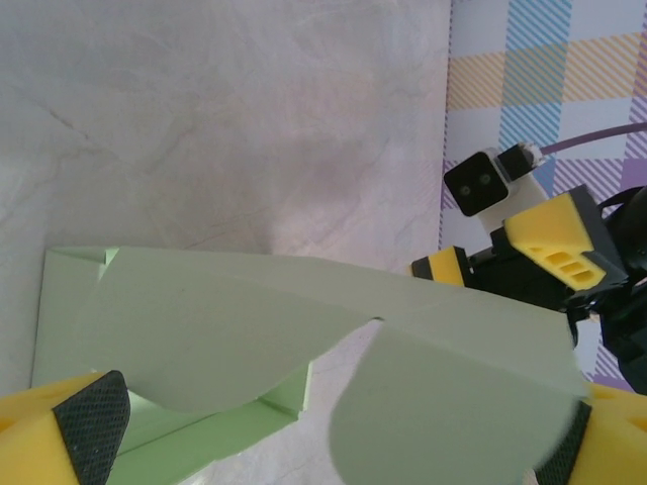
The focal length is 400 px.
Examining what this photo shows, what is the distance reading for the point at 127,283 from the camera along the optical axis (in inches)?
4.53

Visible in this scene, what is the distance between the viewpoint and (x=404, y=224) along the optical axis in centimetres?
52.6

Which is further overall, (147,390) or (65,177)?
(65,177)

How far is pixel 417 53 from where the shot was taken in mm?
504

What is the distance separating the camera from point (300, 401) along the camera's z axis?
0.261 m

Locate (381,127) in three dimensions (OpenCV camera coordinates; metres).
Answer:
(0.069, -0.125, 0.429)

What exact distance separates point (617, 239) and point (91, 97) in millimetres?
345

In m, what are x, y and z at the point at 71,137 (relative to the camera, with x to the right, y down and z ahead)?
(-0.101, -0.044, 0.161)

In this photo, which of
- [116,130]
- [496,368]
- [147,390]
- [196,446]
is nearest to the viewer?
[496,368]

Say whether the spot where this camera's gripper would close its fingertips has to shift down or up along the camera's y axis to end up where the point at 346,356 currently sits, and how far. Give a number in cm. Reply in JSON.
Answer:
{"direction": "down", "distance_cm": 8.0}

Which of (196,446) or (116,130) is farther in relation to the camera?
(196,446)

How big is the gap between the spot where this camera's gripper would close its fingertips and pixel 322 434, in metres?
0.325

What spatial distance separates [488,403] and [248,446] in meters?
0.190

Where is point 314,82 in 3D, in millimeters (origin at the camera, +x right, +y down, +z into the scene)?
(-2, -127, 310)

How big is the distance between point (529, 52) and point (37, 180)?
28.16 inches

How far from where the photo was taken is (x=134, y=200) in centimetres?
18.9

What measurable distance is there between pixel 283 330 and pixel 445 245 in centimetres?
70.2

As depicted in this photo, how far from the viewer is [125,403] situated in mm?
93

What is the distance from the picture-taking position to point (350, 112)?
36.5 cm

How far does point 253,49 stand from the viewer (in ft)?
0.812

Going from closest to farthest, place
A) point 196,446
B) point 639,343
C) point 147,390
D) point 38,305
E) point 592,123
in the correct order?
point 147,390 → point 38,305 → point 196,446 → point 639,343 → point 592,123

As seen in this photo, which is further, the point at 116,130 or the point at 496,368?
the point at 116,130

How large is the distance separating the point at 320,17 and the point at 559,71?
495 millimetres

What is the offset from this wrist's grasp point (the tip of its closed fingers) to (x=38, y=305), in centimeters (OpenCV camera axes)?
(-11.2, -1.0, 6.4)

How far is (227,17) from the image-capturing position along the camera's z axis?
8.93 inches

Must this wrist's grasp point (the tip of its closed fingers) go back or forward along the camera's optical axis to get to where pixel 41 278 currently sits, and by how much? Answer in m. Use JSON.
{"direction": "forward", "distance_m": 0.065}

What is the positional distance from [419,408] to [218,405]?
1.78 inches
